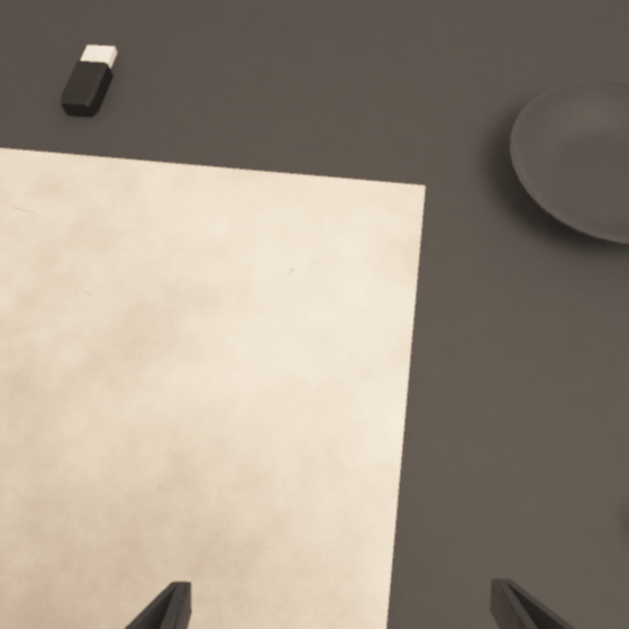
[request] From the wrist cam's point of view, where is the bowl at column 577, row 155 relative to the gripper's aim, horizontally and vertically?
1) 15.0 centimetres to the right and 12.2 centimetres up
2) 15.0 centimetres to the left and 12.2 centimetres down
3) 15.0 centimetres to the left and 12.2 centimetres up
4) 15.0 centimetres to the right and 12.2 centimetres down
[reply] 1
[request] Horizontally speaking, is the plug right of the tool tip?
1) No
2) Yes
[reply] 1
[request] What distance is the point at column 375, row 590 from the robot's fingertips?
1) 23.2 centimetres
2) 12.3 centimetres
[reply] 2
[request] How much approach distance remains between the fingertips and the point at column 283, row 220?
1) 60.6 centimetres
2) 42.5 centimetres
3) 29.9 centimetres
4) 21.0 centimetres
[reply] 4
[request] tcp to the bowl along the approach axis, how far
1) 21.8 centimetres
2) 35.6 centimetres
3) 58.1 centimetres
4) 13.3 centimetres
[reply] 1
[request] In the camera on the hand, the plug is how much up or down from the gripper center line?
1) 17.2 centimetres up
2) 17.2 centimetres down
[reply] 1
[request] Is the separation between the point at column 586, row 84 and the tool tip below 70 centimetres?
1) No
2) Yes
[reply] 2
[request] In gripper-forward terms, how far away is the plug from the tips?
1) 26.8 centimetres
2) 53.9 centimetres
[reply] 1
